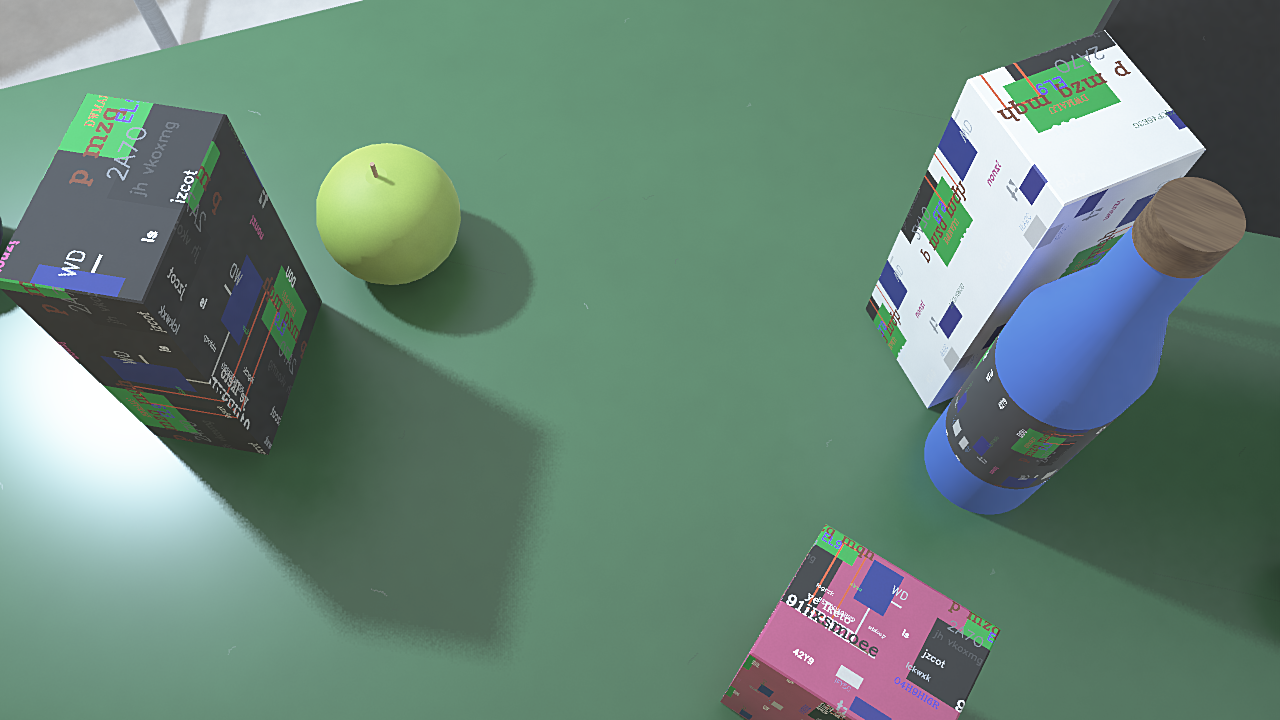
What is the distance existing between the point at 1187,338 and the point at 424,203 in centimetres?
43.1

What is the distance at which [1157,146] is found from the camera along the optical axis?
407mm

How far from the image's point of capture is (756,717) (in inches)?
18.68

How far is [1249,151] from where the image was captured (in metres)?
0.479

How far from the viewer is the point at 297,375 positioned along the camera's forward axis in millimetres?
566

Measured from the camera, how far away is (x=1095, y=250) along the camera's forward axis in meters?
0.456

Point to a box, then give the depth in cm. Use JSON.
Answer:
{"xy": [860, 644], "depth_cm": 38.8}

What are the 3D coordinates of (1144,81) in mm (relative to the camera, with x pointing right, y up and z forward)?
(204, 113, 421)

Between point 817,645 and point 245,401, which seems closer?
point 817,645

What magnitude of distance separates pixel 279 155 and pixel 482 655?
1.078ft

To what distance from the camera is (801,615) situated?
15.44 inches

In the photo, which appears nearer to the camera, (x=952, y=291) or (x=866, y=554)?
(x=866, y=554)

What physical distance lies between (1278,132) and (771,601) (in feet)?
1.041

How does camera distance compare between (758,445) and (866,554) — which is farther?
(758,445)

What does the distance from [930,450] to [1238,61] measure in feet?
0.741

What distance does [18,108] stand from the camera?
64.2cm

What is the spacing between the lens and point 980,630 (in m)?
0.391

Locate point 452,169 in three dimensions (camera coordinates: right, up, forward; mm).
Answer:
(-113, 115, 629)
